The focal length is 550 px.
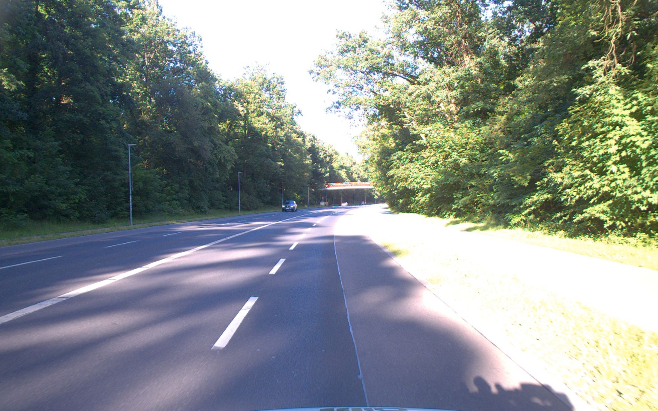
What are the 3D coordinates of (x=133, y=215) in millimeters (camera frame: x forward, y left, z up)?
(46868, 16999, -1052)

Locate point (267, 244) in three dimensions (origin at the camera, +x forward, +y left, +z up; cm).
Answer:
(1982, 239, -146)

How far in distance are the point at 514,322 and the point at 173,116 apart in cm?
6152

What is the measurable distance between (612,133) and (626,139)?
50 centimetres

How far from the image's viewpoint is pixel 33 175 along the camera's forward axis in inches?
1229

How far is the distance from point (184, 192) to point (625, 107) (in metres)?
48.3

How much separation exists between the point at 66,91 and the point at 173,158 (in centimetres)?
2392

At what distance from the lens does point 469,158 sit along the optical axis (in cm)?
3460

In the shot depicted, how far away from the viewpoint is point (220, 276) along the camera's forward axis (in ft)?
37.9

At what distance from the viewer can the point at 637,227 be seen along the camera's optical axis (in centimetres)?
1695

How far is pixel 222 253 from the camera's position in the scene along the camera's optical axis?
1650cm

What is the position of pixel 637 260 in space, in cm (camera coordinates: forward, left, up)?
(1312, -718, -132)

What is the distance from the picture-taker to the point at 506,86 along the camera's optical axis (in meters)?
38.3

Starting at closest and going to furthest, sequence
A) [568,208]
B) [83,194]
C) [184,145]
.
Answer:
[568,208] < [83,194] < [184,145]

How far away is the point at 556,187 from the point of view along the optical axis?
20664 mm

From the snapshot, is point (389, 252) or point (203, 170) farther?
point (203, 170)

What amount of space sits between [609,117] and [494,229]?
421 inches

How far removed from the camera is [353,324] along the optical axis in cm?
702

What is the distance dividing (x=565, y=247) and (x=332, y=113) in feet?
104

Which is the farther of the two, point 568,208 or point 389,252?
point 568,208

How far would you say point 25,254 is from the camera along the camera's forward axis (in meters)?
15.5

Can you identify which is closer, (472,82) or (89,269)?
(89,269)

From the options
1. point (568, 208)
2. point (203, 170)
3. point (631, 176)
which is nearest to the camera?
point (631, 176)
